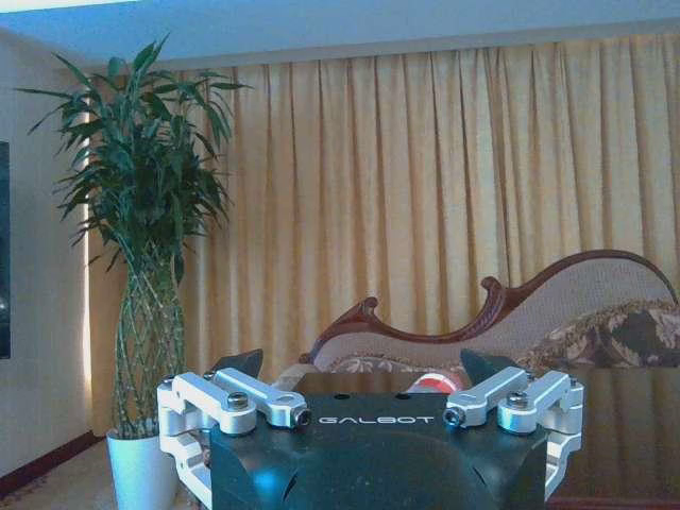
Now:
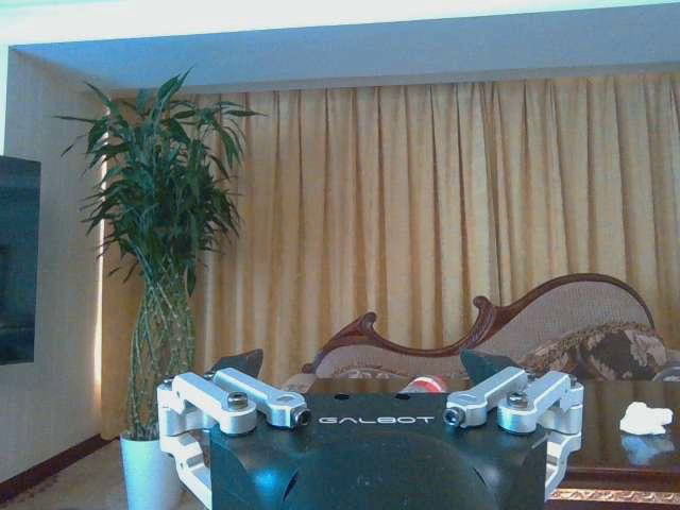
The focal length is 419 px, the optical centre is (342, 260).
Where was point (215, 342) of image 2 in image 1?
[208, 333]
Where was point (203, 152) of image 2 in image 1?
[186, 129]
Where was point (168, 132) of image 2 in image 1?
[148, 108]
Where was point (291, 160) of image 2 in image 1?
[284, 138]
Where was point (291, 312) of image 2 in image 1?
[288, 299]
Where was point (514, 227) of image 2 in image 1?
[523, 204]
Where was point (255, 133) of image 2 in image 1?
[244, 109]
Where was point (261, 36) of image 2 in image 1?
out of view
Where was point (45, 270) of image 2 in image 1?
[23, 260]
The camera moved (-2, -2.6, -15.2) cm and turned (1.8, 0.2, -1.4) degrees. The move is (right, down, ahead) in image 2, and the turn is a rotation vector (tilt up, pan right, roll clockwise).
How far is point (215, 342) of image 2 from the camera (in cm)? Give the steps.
Match in image 1: (208, 333)
Lens distortion: small
Corrected for the turn = (208, 333) rotated by (-1.8, -0.2, 1.4) degrees = (204, 343)
Parallax in x = 204 - 215 = -11 px
Pixels from centre = 204 - 342 = -138 px
Depth = (focal length * move right - pixels from centre * move ahead) / parallax = (419 * (-2) - (-138) * (-15.2)) / (-11) = (-838 - 2097.6) / (-11) = -2935.6 / (-11) = 266.9 cm
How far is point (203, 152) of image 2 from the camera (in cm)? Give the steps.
Match in image 1: (186, 129)
Lens distortion: small
Corrected for the turn = (186, 129) rotated by (-1.8, -0.2, 1.4) degrees = (189, 139)
Parallax in x = 189 - 203 = -14 px
Pixels from centre = 189 - 342 = -153 px
Depth = (focal length * move right - pixels from centre * move ahead) / parallax = (419 * (-2) - (-153) * (-15.2)) / (-14) = (-838 - 2325.6) / (-14) = -3163.6 / (-14) = 226.0 cm
